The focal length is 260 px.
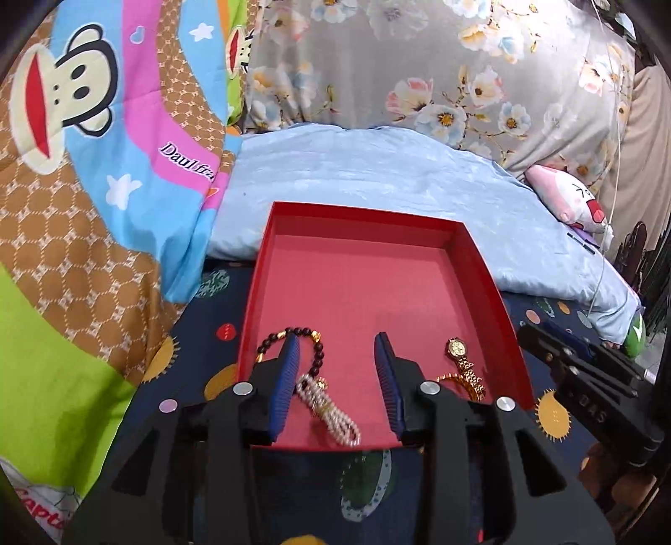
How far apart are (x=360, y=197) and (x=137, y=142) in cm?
39.0

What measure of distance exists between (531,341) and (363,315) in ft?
0.518

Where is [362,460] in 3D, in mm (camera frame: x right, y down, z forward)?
(21, 143, 158)

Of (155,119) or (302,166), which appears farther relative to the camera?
(302,166)

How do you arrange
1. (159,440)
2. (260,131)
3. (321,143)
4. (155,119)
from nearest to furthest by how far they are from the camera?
1. (159,440)
2. (155,119)
3. (321,143)
4. (260,131)

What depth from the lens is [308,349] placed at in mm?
219

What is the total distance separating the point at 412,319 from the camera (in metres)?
0.254

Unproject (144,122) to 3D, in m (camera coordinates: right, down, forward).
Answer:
(-0.307, -0.242, 0.275)

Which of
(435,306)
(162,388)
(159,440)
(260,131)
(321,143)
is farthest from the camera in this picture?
(260,131)

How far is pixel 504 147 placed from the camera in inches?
33.83

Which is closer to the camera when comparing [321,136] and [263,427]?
[263,427]

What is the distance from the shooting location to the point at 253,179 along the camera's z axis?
0.440 metres

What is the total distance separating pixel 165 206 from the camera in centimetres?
26.4

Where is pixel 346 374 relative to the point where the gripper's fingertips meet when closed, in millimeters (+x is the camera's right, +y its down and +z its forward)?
(9, 52, 78)

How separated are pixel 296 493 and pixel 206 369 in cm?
13.2

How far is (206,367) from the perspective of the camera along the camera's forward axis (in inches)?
7.96

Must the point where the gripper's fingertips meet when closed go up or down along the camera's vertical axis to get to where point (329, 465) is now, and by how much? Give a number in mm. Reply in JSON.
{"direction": "down", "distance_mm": 108}

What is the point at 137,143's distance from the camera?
0.264m

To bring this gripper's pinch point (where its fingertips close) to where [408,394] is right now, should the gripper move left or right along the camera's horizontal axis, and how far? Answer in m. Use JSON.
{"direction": "right", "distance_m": 0.024}

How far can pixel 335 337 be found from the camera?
0.231m

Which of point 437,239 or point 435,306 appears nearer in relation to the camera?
point 435,306

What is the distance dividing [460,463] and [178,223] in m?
0.322

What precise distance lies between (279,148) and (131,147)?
44.2 centimetres

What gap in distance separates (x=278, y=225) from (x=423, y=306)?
189 millimetres

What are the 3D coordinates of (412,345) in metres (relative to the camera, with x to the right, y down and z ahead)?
(0.074, 0.070, 0.235)

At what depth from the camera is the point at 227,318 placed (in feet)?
0.820

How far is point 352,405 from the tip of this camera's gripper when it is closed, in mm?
96
